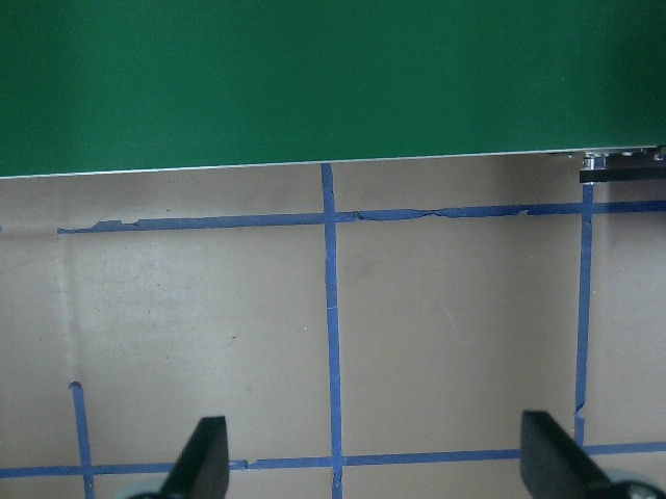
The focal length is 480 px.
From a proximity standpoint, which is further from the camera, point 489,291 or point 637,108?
point 489,291

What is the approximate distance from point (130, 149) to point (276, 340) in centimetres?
21.2

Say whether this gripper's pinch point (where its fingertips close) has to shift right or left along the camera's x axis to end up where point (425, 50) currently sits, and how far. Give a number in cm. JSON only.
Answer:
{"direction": "right", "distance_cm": 5.5}

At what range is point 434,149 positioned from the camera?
366 mm

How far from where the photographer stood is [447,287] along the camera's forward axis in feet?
1.488

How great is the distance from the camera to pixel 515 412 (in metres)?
0.471

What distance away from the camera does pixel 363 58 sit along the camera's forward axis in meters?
0.358

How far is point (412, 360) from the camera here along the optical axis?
463 millimetres

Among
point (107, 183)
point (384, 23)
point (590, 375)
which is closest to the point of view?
point (384, 23)

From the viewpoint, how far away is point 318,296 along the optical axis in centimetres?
45.4

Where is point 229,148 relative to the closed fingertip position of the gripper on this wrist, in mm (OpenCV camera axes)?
(-92, -134, 205)

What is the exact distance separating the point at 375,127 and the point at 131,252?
25.2cm

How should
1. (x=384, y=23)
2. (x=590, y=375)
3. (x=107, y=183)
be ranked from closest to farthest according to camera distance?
(x=384, y=23) → (x=107, y=183) → (x=590, y=375)

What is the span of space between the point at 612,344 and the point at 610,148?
0.202 meters

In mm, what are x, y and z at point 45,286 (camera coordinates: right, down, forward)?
(-271, 34, 451)

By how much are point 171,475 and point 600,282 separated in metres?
0.447

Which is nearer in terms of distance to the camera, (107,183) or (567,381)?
(107,183)

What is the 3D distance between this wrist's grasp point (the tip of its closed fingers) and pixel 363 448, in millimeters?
344

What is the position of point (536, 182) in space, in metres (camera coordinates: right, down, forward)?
(0.183, -0.061, 0.440)

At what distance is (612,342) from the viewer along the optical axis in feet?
1.516

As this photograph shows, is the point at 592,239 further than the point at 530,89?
Yes

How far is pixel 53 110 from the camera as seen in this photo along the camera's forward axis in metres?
0.361

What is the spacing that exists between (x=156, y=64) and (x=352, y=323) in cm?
27.4

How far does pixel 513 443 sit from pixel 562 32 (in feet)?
1.217

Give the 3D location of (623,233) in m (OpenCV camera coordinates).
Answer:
(0.268, -0.015, 0.448)

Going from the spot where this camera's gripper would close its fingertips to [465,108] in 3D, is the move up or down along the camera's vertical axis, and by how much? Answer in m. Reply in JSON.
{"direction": "up", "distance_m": 0.163}

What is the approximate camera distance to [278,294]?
45.4 centimetres
